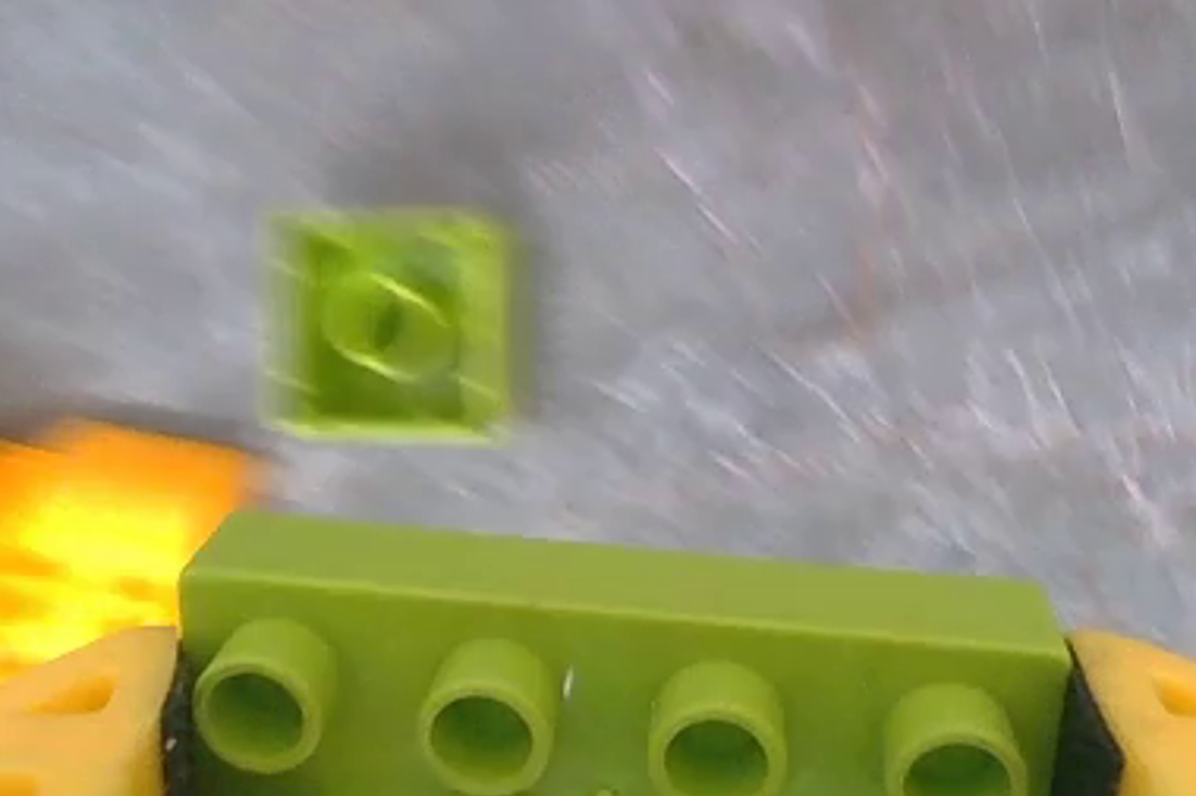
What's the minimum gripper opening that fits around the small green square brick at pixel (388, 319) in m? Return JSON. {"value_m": 0.038}
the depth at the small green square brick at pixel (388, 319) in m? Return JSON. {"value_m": 0.181}
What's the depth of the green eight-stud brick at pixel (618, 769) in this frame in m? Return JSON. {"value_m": 0.087}
